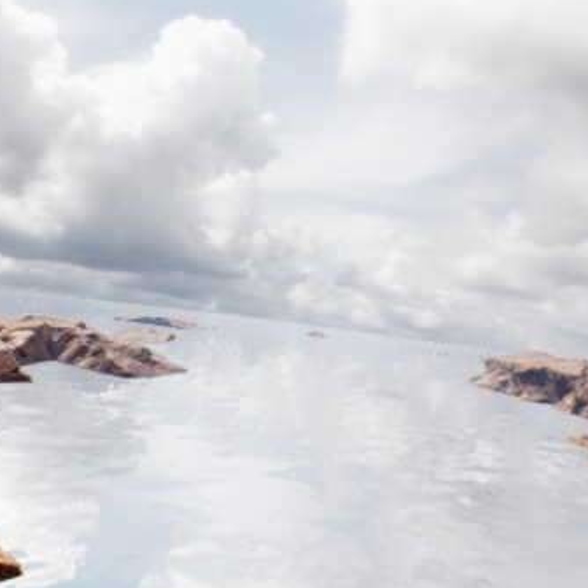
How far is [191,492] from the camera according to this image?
240 feet

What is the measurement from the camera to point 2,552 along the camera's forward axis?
50.9 meters

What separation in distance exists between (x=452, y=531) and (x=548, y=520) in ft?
59.1

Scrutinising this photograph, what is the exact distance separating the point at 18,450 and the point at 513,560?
6464 cm

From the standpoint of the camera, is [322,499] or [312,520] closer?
[312,520]

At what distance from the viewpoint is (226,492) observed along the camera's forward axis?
75152mm

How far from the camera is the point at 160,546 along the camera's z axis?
189 ft

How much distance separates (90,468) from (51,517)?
53.1ft

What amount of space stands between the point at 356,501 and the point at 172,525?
27.2 m

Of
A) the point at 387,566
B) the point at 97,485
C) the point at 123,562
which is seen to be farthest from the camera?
the point at 97,485

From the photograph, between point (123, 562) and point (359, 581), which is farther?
point (359, 581)

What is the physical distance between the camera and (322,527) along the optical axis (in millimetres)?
68900

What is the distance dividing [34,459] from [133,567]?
31.5 metres

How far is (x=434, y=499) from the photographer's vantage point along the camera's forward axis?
8523cm

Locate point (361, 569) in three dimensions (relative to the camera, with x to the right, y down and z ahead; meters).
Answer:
(6.24, 27.37, 60.08)

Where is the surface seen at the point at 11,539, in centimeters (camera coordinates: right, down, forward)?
(-2753, 2351, 5380)

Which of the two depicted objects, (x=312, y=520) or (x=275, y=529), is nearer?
(x=275, y=529)

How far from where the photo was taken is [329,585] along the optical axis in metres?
55.8

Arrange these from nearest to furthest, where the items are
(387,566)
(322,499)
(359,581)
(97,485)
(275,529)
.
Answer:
(359,581)
(387,566)
(275,529)
(97,485)
(322,499)

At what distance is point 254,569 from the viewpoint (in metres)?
56.3

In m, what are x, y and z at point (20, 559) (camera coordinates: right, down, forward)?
(-25.07, 23.81, 50.77)

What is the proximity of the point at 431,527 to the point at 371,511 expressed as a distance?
731cm

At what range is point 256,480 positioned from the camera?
8160cm
